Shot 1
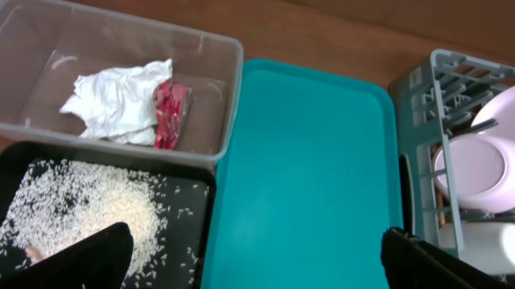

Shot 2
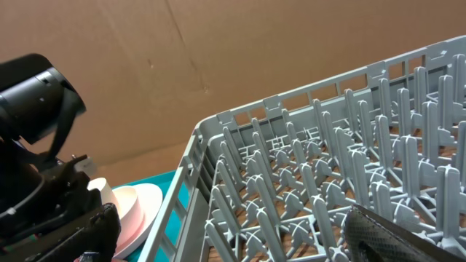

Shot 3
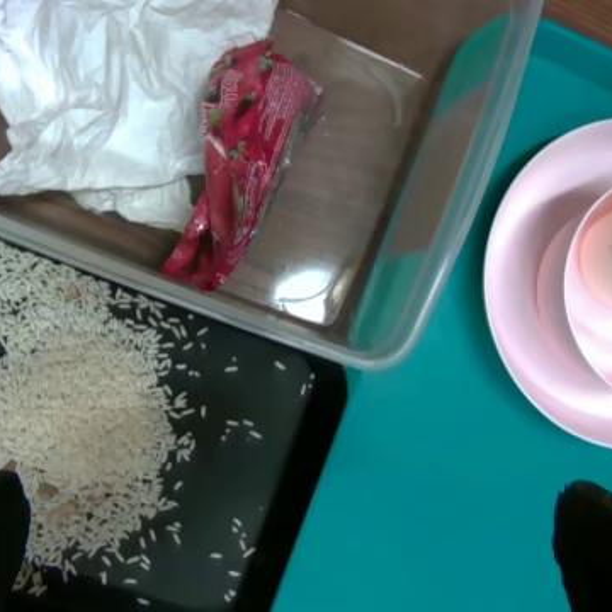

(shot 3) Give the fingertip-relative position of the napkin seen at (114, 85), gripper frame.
left by 0.085 m, up by 0.052 m and forward by 0.209 m
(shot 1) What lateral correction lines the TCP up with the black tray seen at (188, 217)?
left by 0.100 m
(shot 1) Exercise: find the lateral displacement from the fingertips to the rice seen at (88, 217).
left by 0.229 m
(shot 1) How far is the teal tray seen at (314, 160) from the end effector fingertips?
~0.356 m
